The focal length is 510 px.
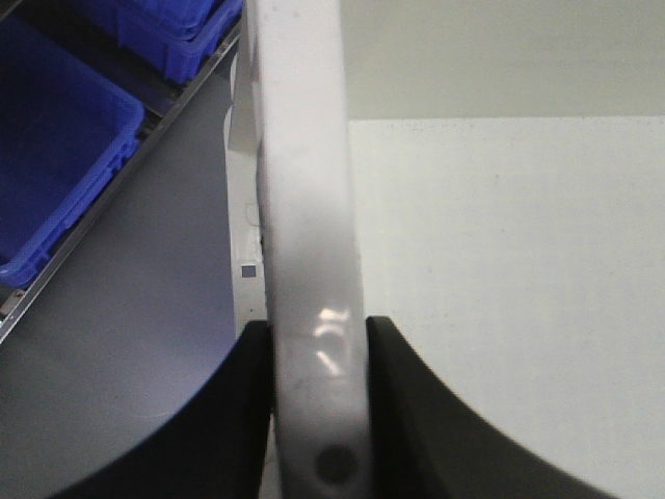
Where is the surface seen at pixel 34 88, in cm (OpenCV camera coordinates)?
(-58.0, -28.0, 104.9)

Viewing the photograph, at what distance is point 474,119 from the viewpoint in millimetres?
289

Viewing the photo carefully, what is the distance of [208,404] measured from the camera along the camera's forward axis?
83 mm

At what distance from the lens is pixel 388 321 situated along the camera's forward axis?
4.58 inches

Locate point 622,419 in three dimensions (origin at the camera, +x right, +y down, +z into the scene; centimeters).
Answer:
(19.6, 12.5, 33.5)

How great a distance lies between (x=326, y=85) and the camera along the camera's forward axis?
101 millimetres

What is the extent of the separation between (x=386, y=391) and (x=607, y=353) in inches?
11.43

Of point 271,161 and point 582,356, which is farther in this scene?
point 582,356

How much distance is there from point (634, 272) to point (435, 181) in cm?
16.5

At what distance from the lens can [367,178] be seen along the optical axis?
33.2cm

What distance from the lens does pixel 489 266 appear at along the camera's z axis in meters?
0.32

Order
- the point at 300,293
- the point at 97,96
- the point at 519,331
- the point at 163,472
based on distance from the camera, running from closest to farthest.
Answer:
the point at 163,472 < the point at 300,293 < the point at 519,331 < the point at 97,96

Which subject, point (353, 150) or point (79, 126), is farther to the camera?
point (79, 126)

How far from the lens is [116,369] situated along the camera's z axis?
0.96m

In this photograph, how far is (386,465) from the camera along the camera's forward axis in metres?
0.10

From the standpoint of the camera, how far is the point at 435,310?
295mm

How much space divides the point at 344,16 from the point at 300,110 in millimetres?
167

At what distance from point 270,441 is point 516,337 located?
0.807 feet

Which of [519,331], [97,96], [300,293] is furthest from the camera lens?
[97,96]

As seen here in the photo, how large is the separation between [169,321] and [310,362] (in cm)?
95.4

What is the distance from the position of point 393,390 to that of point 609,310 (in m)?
0.30

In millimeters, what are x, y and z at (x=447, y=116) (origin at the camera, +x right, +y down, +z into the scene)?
(69, -60, 279)
